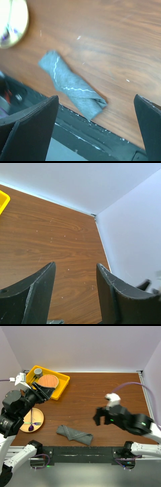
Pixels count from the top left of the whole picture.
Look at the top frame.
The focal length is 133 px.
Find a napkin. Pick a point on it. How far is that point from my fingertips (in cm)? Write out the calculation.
Where the fingertips would meet: at (96, 98), depth ≈ 14.9 cm
Napkin: at (72, 88), depth ≈ 39.5 cm
Forward = object depth - fingertip depth = 39.5 - 14.9 = 24.6 cm
Right of the fingertips ≈ -7.1 cm
Down from the fingertips ≈ -0.2 cm
Distance = sqrt(forward^2 + right^2 + down^2) = sqrt(24.6^2 + (-7.1)^2 + (-0.2)^2) = 25.6 cm
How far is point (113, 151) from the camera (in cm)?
38.7
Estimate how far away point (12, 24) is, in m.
0.502
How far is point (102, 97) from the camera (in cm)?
38.8
